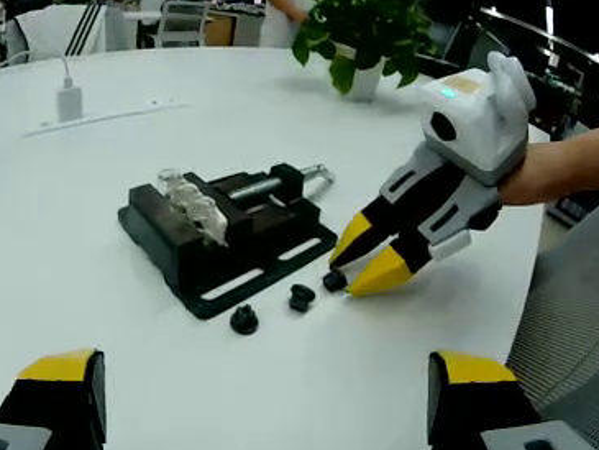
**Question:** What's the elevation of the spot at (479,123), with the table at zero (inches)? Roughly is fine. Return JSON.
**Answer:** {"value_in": 6}

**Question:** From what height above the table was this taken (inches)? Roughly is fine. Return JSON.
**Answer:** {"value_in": 7}

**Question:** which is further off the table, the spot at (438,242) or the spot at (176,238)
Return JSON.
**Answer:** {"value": "spot at (438,242)"}

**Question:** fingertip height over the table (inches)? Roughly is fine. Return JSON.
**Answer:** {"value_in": 3}

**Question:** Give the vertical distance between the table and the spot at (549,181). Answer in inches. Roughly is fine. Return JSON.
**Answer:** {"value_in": 5}

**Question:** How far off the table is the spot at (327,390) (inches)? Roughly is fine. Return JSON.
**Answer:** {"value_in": 0}

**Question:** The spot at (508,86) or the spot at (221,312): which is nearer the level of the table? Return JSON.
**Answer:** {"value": "spot at (221,312)"}

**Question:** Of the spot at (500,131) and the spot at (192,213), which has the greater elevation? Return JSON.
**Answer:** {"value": "spot at (500,131)"}

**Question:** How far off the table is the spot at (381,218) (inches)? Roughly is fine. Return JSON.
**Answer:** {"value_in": 2}

